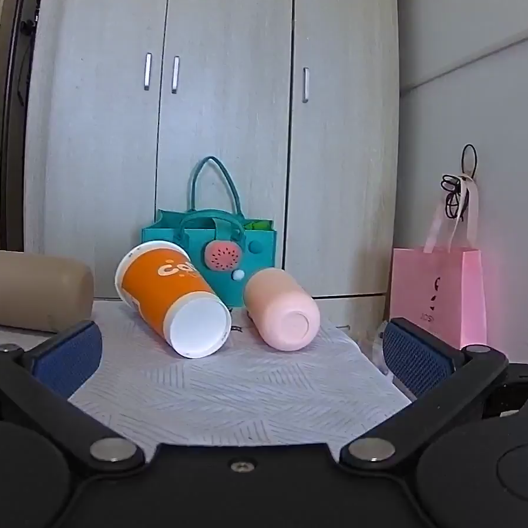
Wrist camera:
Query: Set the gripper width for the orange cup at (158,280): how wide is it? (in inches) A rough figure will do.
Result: 3 in.
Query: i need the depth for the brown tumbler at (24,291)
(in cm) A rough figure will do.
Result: 37 cm.
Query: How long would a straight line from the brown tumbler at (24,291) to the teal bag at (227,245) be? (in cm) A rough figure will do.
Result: 59 cm.
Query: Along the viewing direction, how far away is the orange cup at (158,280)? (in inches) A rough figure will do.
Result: 16 in.
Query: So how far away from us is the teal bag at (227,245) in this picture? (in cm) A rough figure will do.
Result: 94 cm.
